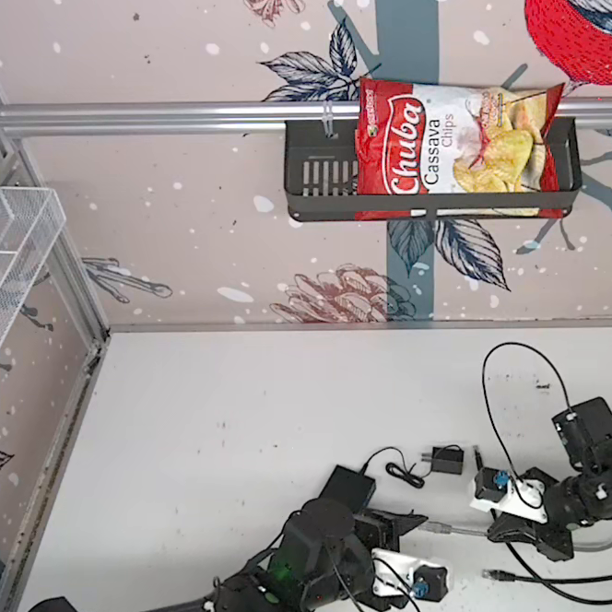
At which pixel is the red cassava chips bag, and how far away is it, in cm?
(416, 137), 90.9 cm
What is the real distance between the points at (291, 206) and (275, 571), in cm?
51.5
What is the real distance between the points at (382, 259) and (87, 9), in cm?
56.9
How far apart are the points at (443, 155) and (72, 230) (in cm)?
64.8
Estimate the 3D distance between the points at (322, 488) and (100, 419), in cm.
41.9
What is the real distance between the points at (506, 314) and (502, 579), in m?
0.542
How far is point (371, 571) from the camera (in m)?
0.749
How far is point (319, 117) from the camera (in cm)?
94.0
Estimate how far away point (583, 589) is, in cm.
90.7
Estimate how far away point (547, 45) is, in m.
0.931
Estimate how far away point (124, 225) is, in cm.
114.2
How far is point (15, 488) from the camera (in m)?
1.026
